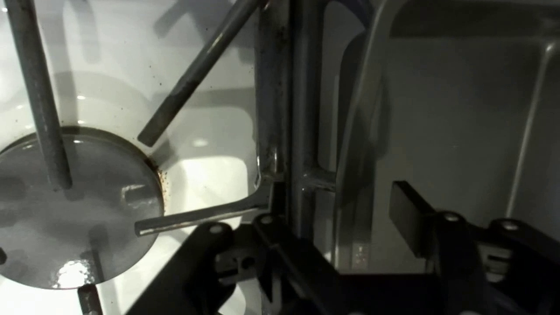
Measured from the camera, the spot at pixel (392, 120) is 22.6 centimetres away.
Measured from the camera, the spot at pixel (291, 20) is 17.3 centimetres away.
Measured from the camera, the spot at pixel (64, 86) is 16.5 centimetres away.
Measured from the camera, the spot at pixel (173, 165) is 20.0 centimetres away.
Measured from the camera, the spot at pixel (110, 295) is 20.4 centimetres away.
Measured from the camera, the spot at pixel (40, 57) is 11.4 centimetres away.
